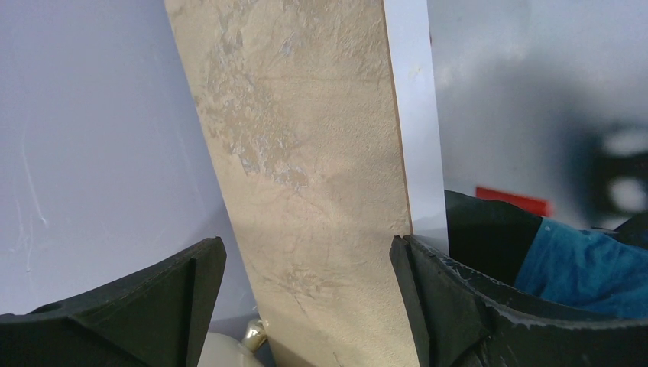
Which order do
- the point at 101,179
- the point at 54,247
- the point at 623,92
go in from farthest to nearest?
the point at 101,179, the point at 54,247, the point at 623,92

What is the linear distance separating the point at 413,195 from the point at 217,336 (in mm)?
272

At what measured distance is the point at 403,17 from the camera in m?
0.12

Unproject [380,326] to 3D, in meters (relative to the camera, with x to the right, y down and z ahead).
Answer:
(0.030, 0.081, 0.190)

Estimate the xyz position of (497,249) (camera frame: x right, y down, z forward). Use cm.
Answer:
(6.2, 2.3, 12.1)

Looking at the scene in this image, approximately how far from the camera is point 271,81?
18.8 cm

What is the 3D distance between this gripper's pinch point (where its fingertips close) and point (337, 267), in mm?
59

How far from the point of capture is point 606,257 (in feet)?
0.32

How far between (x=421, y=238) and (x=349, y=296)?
0.259ft

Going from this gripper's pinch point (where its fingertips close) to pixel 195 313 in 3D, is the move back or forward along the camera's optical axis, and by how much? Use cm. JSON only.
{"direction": "back", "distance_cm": 3.3}

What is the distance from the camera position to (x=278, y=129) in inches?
7.78

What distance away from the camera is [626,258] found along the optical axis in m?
0.10

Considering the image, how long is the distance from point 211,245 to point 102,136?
7.86 inches

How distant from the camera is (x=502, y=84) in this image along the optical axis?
0.338 ft

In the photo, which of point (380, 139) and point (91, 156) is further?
point (91, 156)

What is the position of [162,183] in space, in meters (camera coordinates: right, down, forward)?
(-0.153, -0.003, 0.299)

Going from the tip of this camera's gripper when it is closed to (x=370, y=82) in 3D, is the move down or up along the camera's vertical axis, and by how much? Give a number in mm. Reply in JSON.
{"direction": "up", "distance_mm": 70}

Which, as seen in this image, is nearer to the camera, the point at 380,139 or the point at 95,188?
the point at 380,139

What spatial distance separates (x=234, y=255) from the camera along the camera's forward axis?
1.057ft

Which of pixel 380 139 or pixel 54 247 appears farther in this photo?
pixel 54 247

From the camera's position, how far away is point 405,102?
0.421 feet

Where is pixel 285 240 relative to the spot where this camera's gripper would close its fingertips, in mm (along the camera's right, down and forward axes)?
(-23, 13, 86)

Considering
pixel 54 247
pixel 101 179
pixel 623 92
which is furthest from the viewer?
pixel 101 179

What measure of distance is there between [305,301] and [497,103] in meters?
0.19

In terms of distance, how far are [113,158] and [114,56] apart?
82 mm

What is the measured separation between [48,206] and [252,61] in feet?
0.62

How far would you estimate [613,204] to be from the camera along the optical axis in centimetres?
9.3
